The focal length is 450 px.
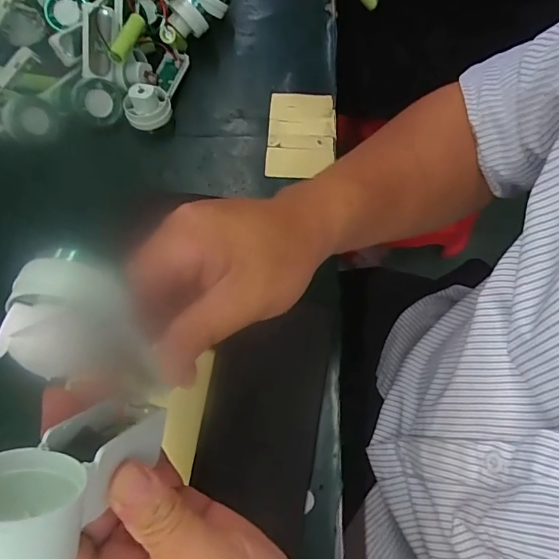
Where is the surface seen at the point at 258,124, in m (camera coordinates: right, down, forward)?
(-0.019, -0.141, 0.411)

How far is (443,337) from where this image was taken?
38.7 cm

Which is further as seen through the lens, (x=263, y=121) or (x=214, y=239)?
(x=263, y=121)

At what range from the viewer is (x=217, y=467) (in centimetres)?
28.5

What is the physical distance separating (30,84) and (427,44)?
19.13 inches

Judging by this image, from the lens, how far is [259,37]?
17.95 inches

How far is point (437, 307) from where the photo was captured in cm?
48.5

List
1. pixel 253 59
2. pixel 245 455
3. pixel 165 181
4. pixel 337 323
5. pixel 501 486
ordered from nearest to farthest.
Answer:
1. pixel 501 486
2. pixel 245 455
3. pixel 337 323
4. pixel 165 181
5. pixel 253 59

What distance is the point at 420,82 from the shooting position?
686 millimetres

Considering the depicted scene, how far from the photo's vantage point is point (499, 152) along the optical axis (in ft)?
1.021

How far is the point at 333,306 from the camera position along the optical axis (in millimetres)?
340

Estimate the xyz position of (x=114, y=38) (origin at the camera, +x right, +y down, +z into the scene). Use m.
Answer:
(-0.142, -0.207, 0.388)

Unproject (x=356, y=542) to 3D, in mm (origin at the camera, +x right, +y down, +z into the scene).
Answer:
(69, 239, 410)

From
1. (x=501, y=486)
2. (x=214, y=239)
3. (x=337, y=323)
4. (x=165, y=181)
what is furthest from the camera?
(x=165, y=181)

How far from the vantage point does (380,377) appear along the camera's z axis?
18.93 inches

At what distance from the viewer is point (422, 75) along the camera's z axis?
26.35 inches

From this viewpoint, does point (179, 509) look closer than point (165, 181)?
Yes

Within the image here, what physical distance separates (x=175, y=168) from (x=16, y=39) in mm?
211

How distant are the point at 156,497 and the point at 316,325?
17.6cm

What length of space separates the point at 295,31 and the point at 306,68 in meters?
0.046

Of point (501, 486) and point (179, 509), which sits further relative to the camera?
point (501, 486)

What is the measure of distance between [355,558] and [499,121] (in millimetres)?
379

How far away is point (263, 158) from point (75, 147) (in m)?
0.160
